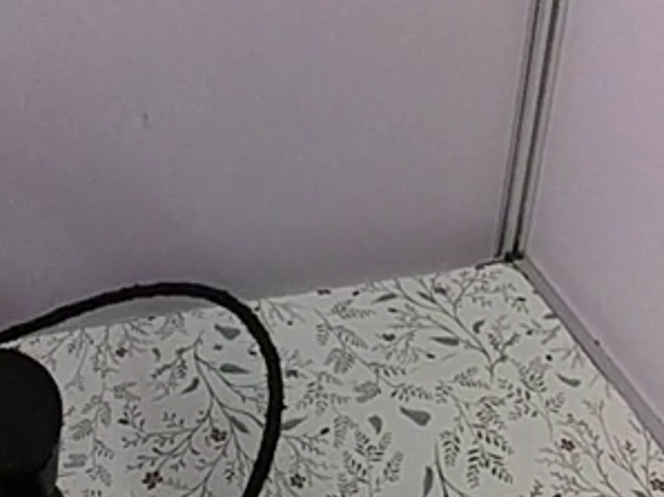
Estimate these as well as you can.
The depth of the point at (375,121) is 84.0 centimetres.
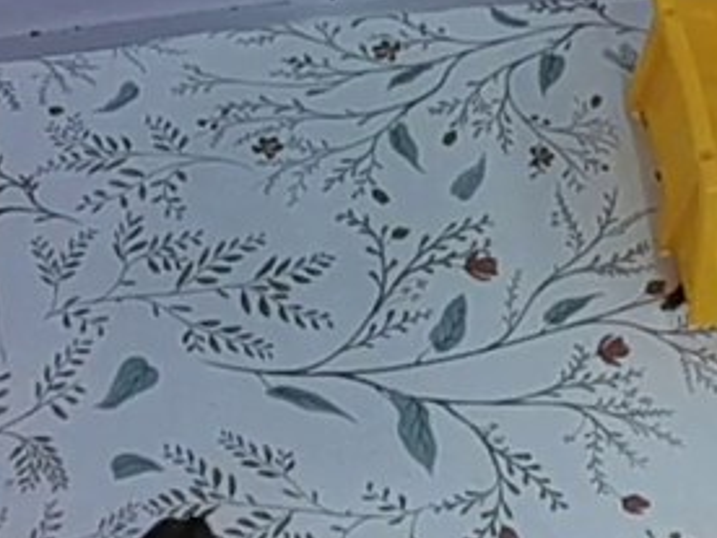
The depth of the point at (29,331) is 40.8 centimetres.
